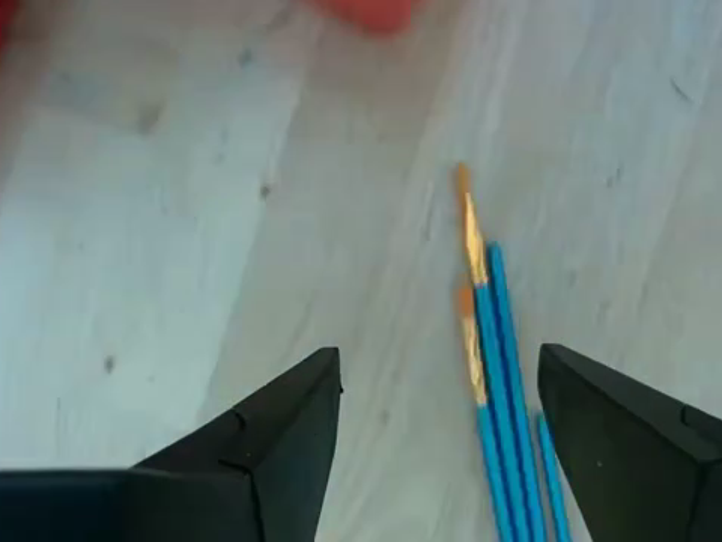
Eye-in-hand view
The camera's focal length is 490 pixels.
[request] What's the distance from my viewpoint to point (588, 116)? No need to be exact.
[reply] 18 cm
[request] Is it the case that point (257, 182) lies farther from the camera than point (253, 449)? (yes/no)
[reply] yes
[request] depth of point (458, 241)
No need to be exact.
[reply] 18 cm
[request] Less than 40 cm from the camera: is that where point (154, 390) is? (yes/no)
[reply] yes
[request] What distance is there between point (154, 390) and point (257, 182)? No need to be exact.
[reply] 9 cm
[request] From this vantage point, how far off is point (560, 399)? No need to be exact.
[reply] 9 cm
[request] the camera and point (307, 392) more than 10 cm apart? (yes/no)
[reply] no
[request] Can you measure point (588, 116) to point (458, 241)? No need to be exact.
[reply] 7 cm
